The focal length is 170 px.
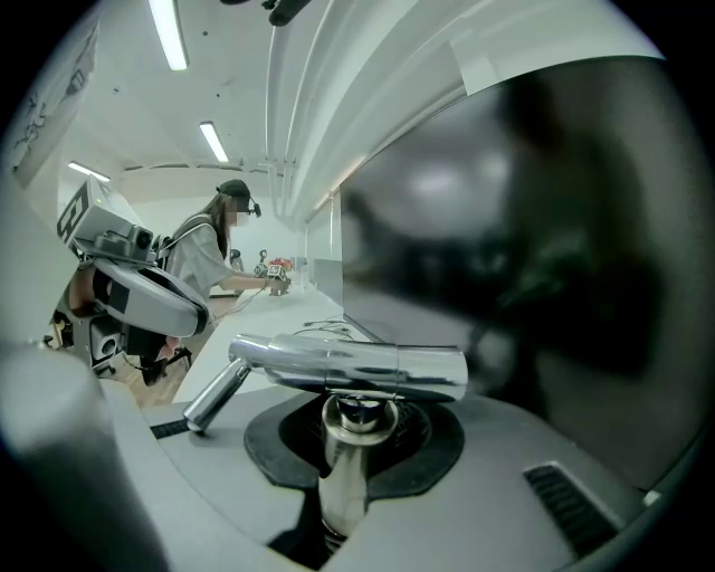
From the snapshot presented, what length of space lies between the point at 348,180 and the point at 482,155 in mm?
300

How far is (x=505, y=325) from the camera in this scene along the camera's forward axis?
119mm

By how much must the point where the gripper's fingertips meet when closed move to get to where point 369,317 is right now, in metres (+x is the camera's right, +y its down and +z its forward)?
(0.028, 0.014, 0.229)

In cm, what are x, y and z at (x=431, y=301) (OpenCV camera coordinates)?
(8.8, 2.0, 19.4)

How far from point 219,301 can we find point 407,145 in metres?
4.243

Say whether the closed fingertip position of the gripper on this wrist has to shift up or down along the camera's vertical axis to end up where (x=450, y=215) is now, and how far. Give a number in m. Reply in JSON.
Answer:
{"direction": "up", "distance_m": 0.126}

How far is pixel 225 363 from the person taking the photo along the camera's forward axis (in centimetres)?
35.4

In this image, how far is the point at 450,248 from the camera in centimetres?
16.3

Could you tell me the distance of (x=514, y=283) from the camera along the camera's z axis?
0.362 ft

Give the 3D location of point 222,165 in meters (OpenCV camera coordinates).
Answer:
(-3.156, -2.759, 2.793)

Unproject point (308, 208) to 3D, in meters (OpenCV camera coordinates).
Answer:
(-0.831, -1.271, 2.612)

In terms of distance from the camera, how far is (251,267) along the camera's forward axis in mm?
3321

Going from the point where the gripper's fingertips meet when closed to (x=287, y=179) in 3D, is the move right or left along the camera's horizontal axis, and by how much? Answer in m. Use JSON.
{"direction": "left", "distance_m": 0.920}

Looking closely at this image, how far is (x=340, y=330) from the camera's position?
0.622m

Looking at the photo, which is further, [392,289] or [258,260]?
[258,260]

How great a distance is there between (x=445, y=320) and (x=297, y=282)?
5.323 ft

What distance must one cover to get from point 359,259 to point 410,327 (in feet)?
0.584

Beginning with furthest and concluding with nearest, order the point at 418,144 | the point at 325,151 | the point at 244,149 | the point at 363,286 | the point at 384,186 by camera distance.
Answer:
the point at 244,149 → the point at 325,151 → the point at 363,286 → the point at 384,186 → the point at 418,144

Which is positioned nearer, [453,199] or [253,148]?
[453,199]

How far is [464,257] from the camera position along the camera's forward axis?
15.0 cm

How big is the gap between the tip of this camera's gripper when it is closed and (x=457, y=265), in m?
0.140

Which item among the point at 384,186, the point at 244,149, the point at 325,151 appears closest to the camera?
the point at 384,186

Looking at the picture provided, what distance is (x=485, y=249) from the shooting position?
13.0 centimetres

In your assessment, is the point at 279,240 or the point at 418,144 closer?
the point at 418,144

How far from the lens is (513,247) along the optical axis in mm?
108

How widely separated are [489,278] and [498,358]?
0.075m

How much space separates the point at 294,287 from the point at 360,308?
3.756 feet
